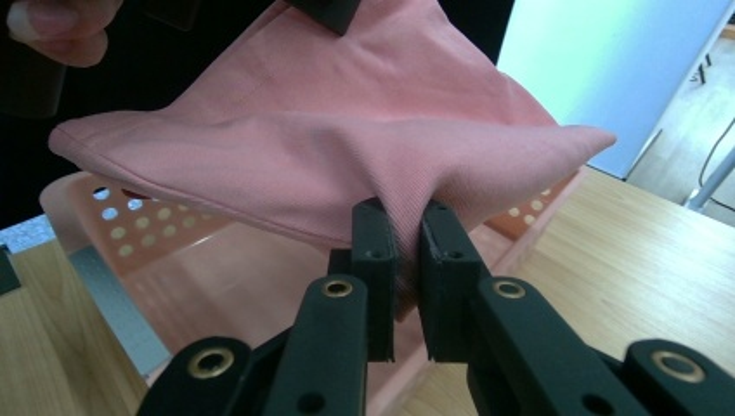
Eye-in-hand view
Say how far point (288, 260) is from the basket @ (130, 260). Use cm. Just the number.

10.8

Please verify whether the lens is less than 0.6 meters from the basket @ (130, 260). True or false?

true

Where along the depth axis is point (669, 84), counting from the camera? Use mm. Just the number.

1341

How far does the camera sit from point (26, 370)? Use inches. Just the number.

8.2

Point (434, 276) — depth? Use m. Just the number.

0.078

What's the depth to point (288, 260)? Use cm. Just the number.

28.8

